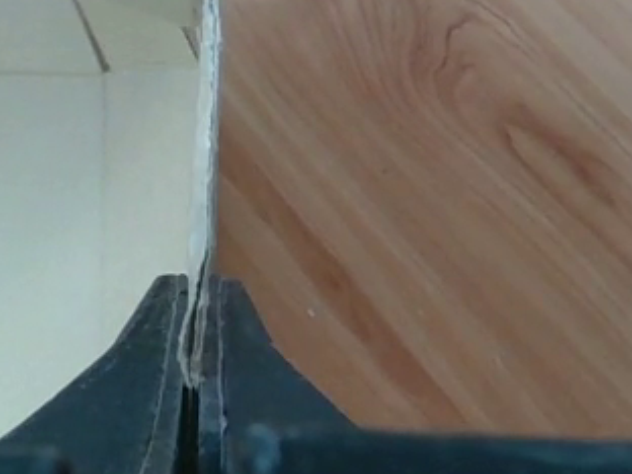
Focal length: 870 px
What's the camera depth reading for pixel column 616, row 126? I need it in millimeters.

The camera sees pixel column 616, row 126 at a depth of 326 millimeters.

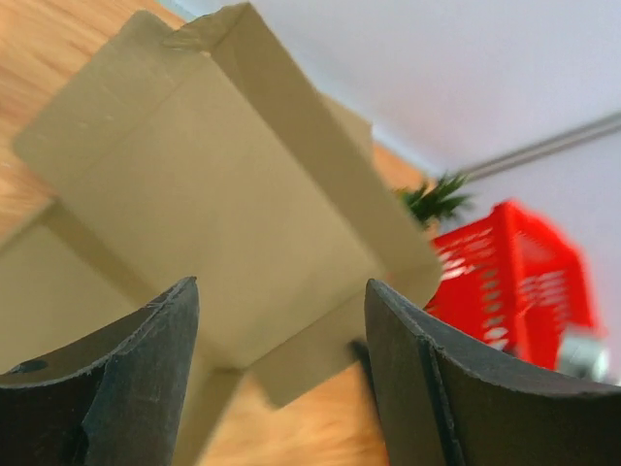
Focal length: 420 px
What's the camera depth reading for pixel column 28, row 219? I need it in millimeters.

The camera sees pixel column 28, row 219 at a depth of 386 millimeters.

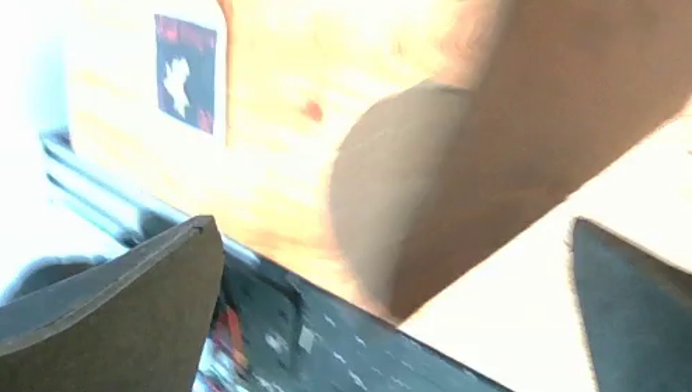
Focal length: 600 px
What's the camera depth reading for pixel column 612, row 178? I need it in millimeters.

The camera sees pixel column 612, row 178 at a depth of 247 millimeters.

